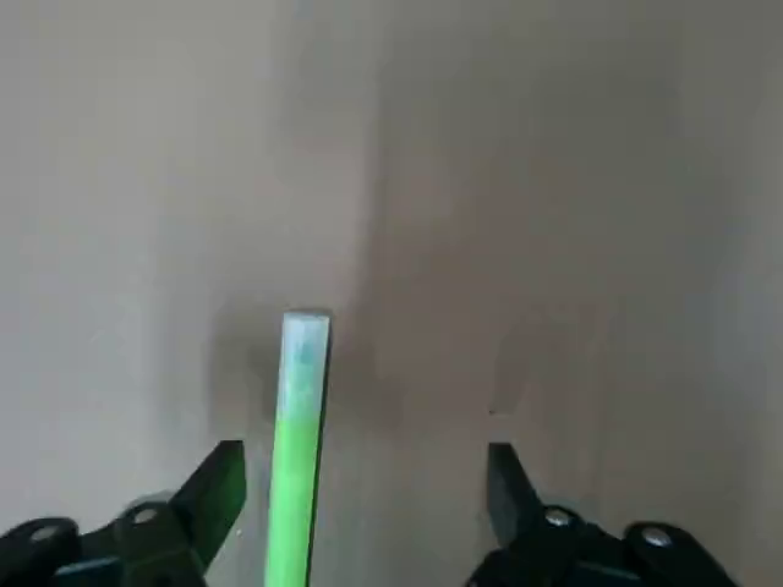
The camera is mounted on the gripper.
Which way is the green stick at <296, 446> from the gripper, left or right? I'd say left.
